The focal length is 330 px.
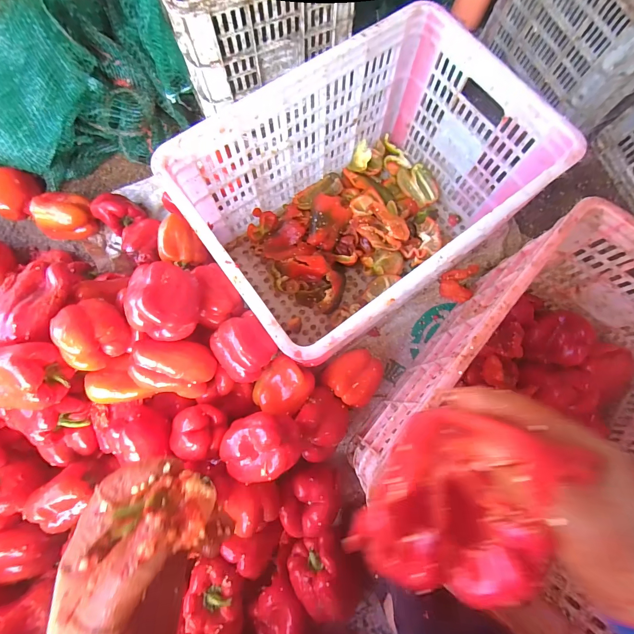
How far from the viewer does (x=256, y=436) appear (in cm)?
48.8

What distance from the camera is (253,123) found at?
49.1cm

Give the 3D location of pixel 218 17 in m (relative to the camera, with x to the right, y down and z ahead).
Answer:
(-0.163, -0.499, 0.539)

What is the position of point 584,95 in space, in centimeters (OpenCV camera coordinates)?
(54.4, -45.2, 65.5)

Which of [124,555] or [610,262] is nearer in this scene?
[124,555]

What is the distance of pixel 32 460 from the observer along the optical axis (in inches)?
22.95

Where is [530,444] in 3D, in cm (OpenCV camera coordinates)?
(13.3, 7.9, 20.4)

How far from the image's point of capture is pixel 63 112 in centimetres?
65.1

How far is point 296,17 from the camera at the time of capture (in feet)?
1.936

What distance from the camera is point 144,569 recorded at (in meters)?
0.184

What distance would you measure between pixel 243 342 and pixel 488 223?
0.372 m

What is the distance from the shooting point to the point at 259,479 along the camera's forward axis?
0.486 m

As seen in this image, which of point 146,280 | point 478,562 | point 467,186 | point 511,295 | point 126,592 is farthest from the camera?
point 467,186

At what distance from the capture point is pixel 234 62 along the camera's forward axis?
2.033 ft

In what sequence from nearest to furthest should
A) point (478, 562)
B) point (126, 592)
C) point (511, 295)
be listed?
1. point (126, 592)
2. point (478, 562)
3. point (511, 295)

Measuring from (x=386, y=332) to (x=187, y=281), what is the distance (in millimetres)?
398

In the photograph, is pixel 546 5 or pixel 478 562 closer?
pixel 478 562

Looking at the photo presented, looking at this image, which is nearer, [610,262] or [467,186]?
[610,262]

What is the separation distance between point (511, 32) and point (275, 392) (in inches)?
36.89

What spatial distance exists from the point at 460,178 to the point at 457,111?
12.7 cm

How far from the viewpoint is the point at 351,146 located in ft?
2.323

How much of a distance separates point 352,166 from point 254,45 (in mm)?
286

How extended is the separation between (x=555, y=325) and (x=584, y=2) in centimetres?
59.4
